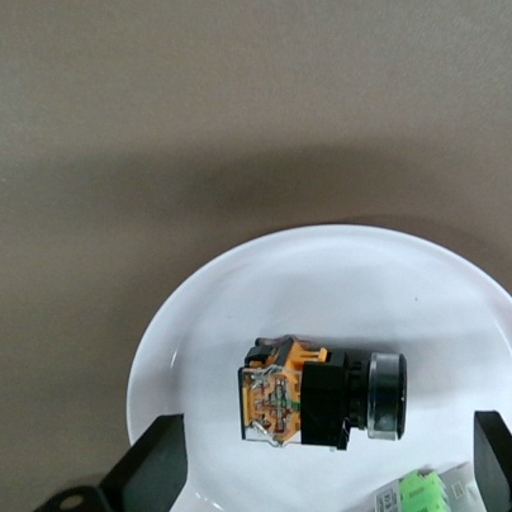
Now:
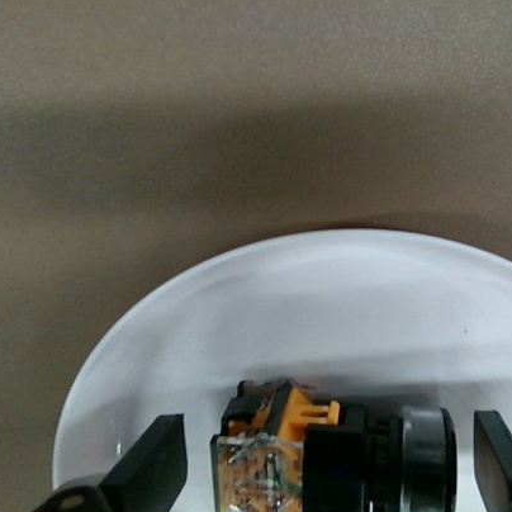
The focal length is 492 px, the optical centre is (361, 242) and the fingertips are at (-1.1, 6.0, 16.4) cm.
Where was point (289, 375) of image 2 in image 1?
[292, 332]
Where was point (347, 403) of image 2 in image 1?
[332, 349]
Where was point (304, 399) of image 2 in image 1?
[302, 348]
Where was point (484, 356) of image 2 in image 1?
[430, 317]
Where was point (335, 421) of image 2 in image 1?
[323, 360]
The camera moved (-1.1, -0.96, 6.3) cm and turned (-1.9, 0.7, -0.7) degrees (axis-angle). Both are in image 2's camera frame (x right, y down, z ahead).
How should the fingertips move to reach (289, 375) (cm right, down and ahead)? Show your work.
In image 1: (292, 332)
Lens distortion: small
Without the rotation = (292, 332) rotated by (1.9, -0.7, 0.7) degrees = (285, 314)
Disparity in y = 314 - 375 = -61 px
Pixels from centre = 314 - 242 = 72 px
Depth = (focal length · move down - pixels from centre · move ahead) / disparity = (492 · (-0.96) - 72 · 6.3) / (-61) = (-472.32 - 453.6) / (-61) = -925.92 / (-61) = 15.2 cm
Right of the camera = (x - centre x) · depth / focal length = (289 - 361) · 15.2 / 492 = -2.2 cm
Down from the camera = (y - centre y) · depth / focal length = (375 - 242) · 15.2 / 492 = 4.1 cm
Offset = (right, down, depth) - fingertips = (-2.2, 4.1, 15.2) - (-1.1, 6.0, 16.4) = (-1.1, -1.9, -1.2) cm
Between the fingers? no
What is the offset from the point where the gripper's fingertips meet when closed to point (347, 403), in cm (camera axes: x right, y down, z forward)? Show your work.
In image 1: (332, 349)
Lens distortion: small
Without the rotation = (332, 349) rotated by (1.9, -0.7, 0.7) degrees = (325, 332)
Disparity in y = 332 - 403 = -71 px
Pixels from centre = 332 - 242 = 90 px
Depth = (focal length · move down - pixels from centre · move ahead) / disparity = (492 · (-0.96) - 90 · 6.3) / (-71) = (-472.32 - 567) / (-71) = -1039.32 / (-71) = 14.6 cm
Right of the camera = (x - centre x) · depth / focal length = (347 - 361) · 14.6 / 492 = -0.4 cm
Down from the camera = (y - centre y) · depth / focal length = (403 - 242) · 14.6 / 492 = 4.8 cm
Offset = (right, down, depth) - fingertips = (-0.4, 4.8, 14.6) - (-1.1, 6.0, 16.4) = (0.7, -1.2, -1.8) cm
Between the fingers? maybe
